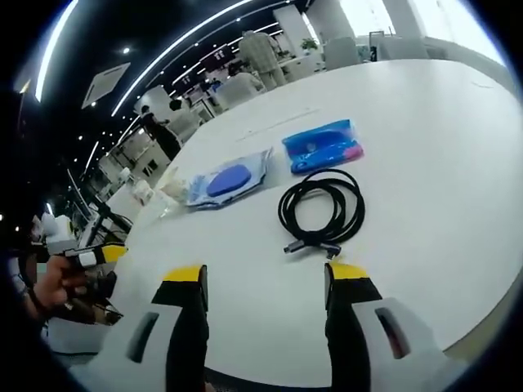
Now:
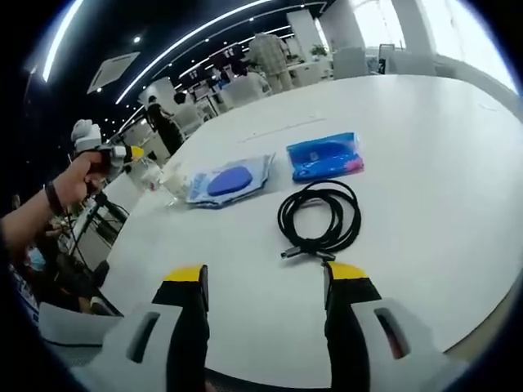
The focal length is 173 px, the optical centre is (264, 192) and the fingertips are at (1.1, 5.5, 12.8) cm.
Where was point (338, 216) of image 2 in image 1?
[341, 205]
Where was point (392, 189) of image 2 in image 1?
[394, 173]
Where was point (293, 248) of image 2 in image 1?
[296, 242]
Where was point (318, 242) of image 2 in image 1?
[322, 233]
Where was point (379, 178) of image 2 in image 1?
[379, 164]
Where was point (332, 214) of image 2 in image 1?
[334, 203]
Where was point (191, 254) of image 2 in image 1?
[193, 256]
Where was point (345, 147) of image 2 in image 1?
[342, 135]
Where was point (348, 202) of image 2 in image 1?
[349, 190]
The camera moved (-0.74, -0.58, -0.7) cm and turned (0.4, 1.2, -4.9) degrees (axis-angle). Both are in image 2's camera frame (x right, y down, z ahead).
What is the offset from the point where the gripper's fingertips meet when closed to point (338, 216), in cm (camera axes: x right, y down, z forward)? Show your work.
Match in image 1: (341, 205)
Lens distortion: small
With the camera's turn undone = (341, 205) rotated by (-0.4, -1.2, 4.9) degrees = (335, 212)
Disparity in y = 212 - 216 = -4 px, too small to triangulate
Estimated depth ≈ 20.5 cm
Right of the camera ≈ 9.4 cm
Down from the camera ≈ 3.1 cm
Offset = (right, down, depth) - fingertips = (9.4, 3.1, 20.5) - (1.1, 5.5, 12.8) = (8.3, -2.4, 7.7) cm
If I closed now, would that point be between the fingertips? no
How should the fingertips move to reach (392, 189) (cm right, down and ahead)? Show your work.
Match in image 1: (394, 173)
Lens distortion: too large to triangulate
Estimated depth ≈ 20.7 cm
Right of the camera ≈ 19.1 cm
Down from the camera ≈ -0.4 cm
Offset = (right, down, depth) - fingertips = (19.1, -0.4, 20.7) - (1.1, 5.5, 12.8) = (18.0, -5.9, 7.9) cm
If I closed now, would that point be between the fingertips? no
